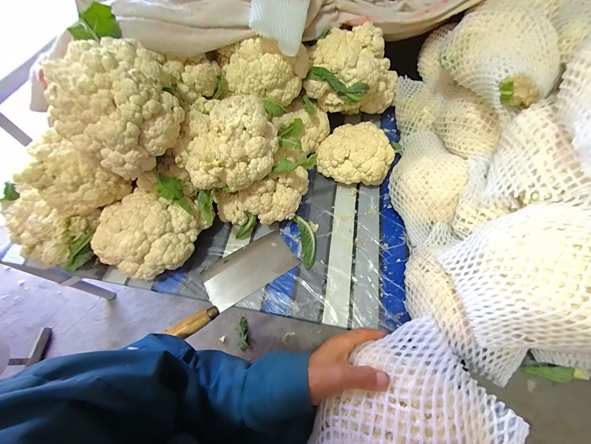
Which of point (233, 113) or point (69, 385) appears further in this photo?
point (233, 113)

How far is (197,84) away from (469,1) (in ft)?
1.93

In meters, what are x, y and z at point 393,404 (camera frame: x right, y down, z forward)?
(0.113, 0.210, 0.288)

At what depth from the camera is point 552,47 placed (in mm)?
397

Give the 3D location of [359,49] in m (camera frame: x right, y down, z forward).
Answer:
(0.142, -0.384, 0.557)

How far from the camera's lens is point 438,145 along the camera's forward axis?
1.813 feet

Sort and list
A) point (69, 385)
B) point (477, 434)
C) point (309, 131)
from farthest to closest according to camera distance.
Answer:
1. point (309, 131)
2. point (477, 434)
3. point (69, 385)

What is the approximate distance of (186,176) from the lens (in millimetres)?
458

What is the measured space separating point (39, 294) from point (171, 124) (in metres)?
0.86

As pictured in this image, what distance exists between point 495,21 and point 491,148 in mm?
204

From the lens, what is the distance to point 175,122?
1.212 ft

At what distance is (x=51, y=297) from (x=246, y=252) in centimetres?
75.3

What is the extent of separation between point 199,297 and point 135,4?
0.49 m

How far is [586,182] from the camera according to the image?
315mm

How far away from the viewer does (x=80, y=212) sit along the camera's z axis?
426 millimetres

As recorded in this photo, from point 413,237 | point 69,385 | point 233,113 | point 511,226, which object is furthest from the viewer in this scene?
point 413,237

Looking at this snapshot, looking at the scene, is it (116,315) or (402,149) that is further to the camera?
(116,315)

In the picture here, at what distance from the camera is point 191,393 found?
11.60 inches

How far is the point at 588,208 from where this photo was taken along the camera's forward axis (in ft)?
1.05

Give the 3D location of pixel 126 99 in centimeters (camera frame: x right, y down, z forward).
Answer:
(-21.7, -15.7, 32.1)

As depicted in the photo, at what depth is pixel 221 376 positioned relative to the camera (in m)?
0.33

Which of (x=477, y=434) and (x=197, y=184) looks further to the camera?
(x=197, y=184)

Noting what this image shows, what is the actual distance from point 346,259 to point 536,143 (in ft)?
1.14
